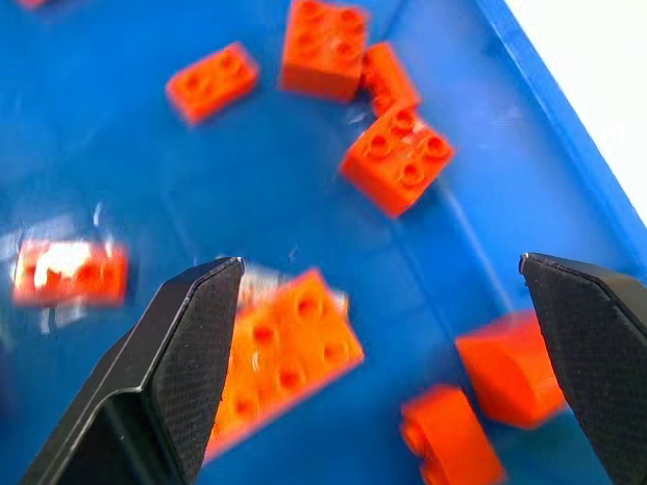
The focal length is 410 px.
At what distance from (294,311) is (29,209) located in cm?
9.9

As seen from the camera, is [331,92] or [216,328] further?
[331,92]

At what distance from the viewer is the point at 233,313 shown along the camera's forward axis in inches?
3.71

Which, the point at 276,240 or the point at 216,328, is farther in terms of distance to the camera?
the point at 276,240

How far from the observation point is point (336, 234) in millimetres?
162

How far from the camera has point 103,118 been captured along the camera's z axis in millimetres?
156

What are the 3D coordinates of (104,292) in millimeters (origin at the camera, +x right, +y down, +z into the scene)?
(-74, 17, 137)

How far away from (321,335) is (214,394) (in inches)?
2.36

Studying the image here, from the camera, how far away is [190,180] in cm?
15.6

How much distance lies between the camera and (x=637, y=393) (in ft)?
0.212

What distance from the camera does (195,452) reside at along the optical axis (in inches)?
2.69

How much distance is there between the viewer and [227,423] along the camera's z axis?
12.2 cm

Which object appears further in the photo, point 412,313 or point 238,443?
point 412,313

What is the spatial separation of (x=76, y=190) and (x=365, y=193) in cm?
10.9

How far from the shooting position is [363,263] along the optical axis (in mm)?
160

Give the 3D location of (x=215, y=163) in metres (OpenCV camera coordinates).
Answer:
(-0.042, -0.031, 0.160)

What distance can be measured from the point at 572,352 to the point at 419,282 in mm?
82

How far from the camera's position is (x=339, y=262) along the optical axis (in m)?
0.158

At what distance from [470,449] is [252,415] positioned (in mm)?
71

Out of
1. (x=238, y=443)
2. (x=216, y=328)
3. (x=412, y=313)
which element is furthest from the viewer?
(x=412, y=313)

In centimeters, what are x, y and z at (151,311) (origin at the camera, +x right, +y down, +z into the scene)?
(-2.9, 1.2, 6.9)

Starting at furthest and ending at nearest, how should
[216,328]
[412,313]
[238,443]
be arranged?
[412,313] → [238,443] → [216,328]

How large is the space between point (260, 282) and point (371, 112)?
0.089 metres
